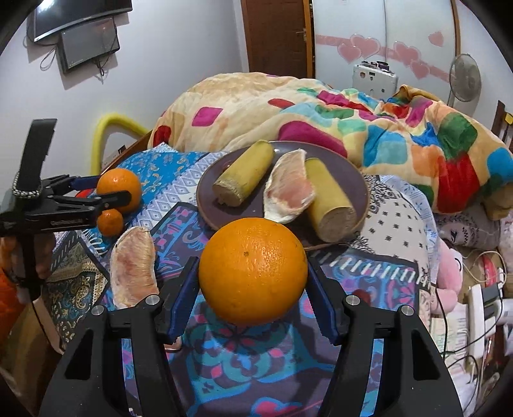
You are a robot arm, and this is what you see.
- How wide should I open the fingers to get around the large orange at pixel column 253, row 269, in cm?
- 5.8cm
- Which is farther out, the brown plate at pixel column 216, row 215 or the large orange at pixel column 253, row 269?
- The brown plate
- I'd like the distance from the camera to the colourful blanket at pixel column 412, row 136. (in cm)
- 38.6cm
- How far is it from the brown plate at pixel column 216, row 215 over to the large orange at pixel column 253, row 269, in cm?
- 11.2cm
